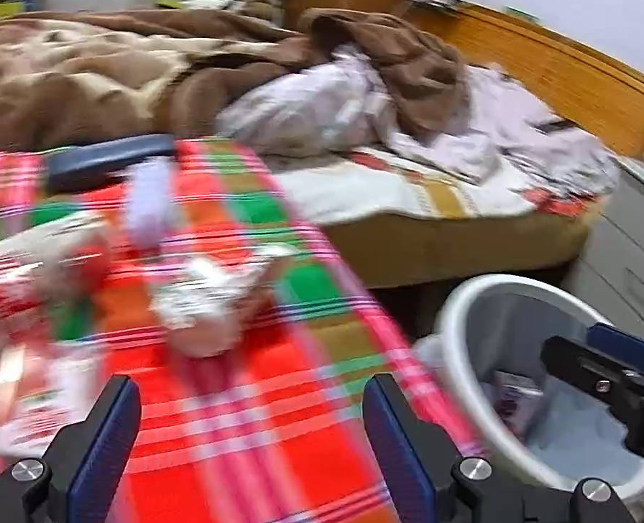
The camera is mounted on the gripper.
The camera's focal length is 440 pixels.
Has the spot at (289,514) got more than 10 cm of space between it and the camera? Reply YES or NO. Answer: YES
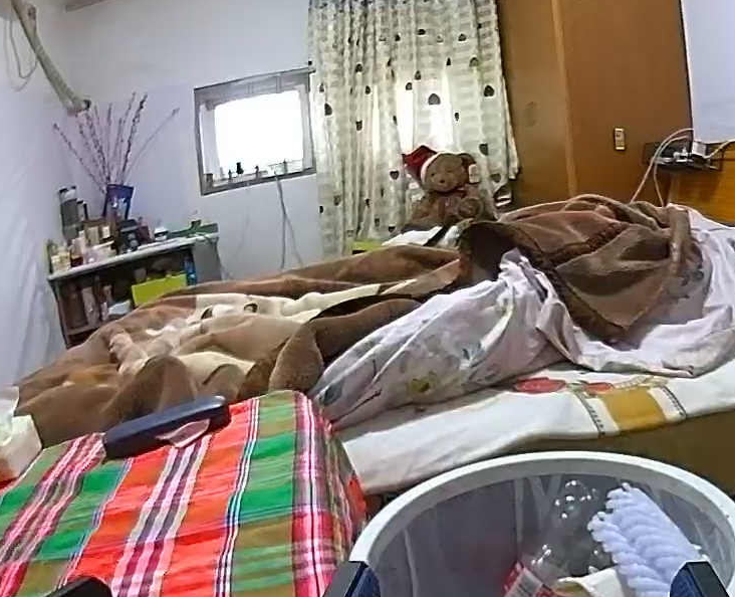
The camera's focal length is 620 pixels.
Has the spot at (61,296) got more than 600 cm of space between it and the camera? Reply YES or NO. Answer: NO
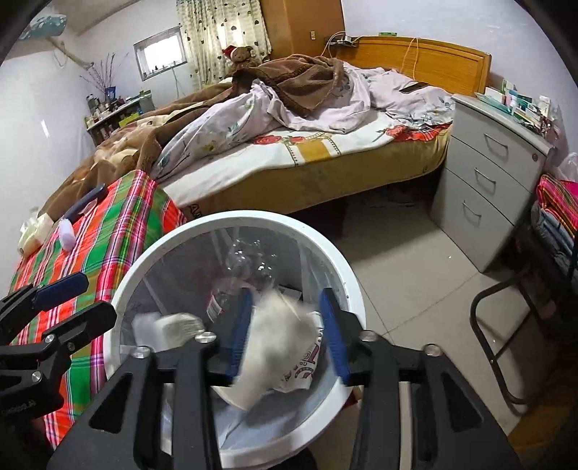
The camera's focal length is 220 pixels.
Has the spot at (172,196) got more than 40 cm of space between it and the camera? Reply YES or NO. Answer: YES
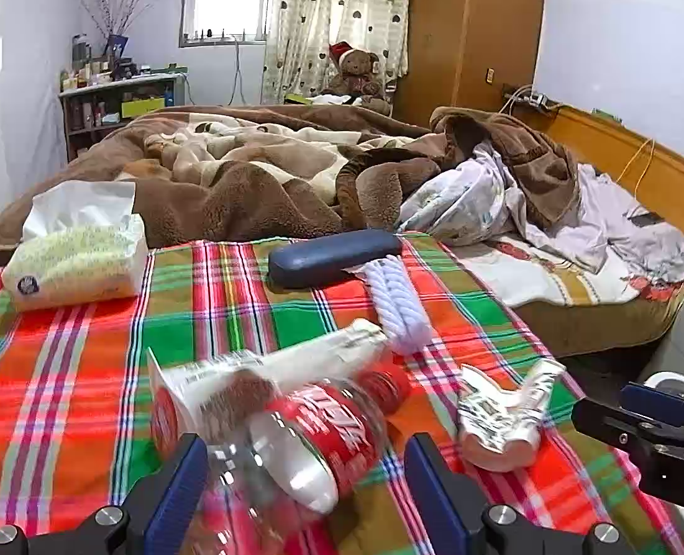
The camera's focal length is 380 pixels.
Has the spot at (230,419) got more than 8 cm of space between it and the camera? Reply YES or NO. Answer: YES
